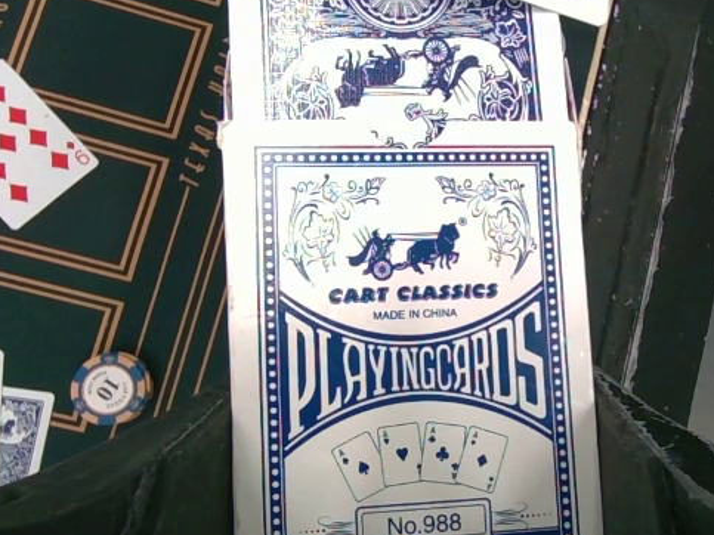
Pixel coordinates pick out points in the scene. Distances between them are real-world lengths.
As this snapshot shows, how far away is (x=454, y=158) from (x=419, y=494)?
59 mm

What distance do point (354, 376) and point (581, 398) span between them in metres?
0.04

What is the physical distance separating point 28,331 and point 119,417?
77 millimetres

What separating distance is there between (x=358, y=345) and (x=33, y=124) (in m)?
0.38

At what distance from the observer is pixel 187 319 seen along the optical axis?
1.328 feet

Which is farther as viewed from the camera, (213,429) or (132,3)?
(132,3)

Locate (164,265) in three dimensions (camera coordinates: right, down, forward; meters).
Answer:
(-0.114, -0.001, 0.408)

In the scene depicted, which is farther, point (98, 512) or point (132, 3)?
point (132, 3)

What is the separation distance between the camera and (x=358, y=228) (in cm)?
11.4

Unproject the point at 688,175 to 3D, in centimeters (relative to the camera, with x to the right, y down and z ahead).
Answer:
(22.6, -6.3, 40.4)

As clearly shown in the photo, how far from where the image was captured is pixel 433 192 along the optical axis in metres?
0.11

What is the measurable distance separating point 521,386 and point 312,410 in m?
0.04

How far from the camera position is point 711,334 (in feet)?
1.29

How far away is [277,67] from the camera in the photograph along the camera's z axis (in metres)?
0.12

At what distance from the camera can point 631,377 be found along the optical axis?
0.39 m

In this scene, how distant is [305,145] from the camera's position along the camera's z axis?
11.5 centimetres

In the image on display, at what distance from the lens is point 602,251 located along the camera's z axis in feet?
1.32

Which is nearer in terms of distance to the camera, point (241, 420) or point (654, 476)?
point (654, 476)

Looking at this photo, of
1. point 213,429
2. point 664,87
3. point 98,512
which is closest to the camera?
point 98,512

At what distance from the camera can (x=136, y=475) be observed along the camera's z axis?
8.6 cm

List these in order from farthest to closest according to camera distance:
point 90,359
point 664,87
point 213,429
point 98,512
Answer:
point 664,87
point 90,359
point 213,429
point 98,512

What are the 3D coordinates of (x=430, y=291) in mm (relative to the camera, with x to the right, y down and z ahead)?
(13, 4, 112)
